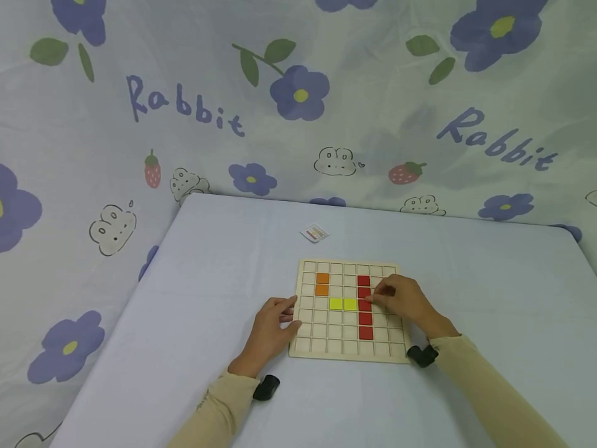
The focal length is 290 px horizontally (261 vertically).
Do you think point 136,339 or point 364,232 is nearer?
point 136,339

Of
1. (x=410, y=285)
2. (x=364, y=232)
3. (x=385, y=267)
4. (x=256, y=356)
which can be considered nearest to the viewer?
(x=256, y=356)

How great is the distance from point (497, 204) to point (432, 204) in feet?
0.494

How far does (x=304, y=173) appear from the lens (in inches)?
26.27

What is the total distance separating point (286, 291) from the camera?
585 millimetres

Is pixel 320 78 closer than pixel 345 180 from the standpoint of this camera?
Yes

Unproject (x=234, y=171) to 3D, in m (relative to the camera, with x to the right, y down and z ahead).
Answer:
(-0.152, -0.140, 0.707)

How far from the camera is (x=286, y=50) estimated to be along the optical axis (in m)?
0.456

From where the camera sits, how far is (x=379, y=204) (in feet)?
2.385

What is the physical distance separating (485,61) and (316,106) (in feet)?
0.892

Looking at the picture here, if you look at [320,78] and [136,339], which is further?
[136,339]

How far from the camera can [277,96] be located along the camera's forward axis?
20.35 inches

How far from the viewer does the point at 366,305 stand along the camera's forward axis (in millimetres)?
566

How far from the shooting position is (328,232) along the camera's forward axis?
0.688 meters

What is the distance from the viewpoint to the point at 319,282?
1.971 feet

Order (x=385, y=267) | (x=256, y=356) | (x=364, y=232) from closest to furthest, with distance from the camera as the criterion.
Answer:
(x=256, y=356) < (x=385, y=267) < (x=364, y=232)

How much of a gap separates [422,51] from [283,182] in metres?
0.405

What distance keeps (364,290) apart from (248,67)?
1.647ft

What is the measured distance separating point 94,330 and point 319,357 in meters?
0.391

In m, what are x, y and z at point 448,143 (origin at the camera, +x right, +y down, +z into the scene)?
(0.289, -0.174, 0.535)

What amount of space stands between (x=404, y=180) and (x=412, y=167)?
44 mm

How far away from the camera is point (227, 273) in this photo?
2.016 feet

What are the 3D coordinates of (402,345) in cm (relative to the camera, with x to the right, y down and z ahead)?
(19.2, 24.9, 51.9)
